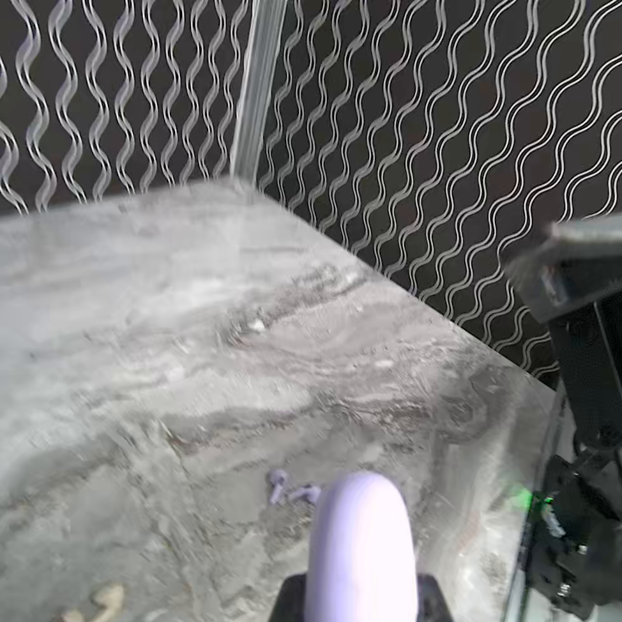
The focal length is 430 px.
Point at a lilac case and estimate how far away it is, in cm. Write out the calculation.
Position in the image: (358, 518)
Opposite edges: (303, 616), (417, 618)
Apparent size = √((417 − 303)² + (618 − 616)²) = 114 px
Physical size ≈ 2.0 cm
Depth = focal length × physical size / apparent size = 430 × 2.0 / 114 = 7.5 cm
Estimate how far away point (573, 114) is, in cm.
58.6
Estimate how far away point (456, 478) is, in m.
0.503
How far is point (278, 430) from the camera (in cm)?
46.0
